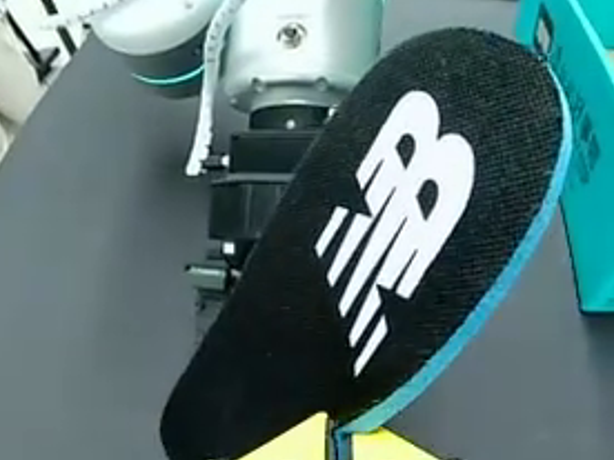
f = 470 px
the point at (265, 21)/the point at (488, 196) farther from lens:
the point at (265, 21)
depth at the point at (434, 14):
55.3 cm
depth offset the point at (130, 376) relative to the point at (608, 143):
7.2 cm
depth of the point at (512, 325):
31.4 cm
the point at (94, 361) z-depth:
34.9 cm
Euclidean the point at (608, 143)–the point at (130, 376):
39.2 cm
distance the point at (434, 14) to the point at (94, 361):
55.8 cm
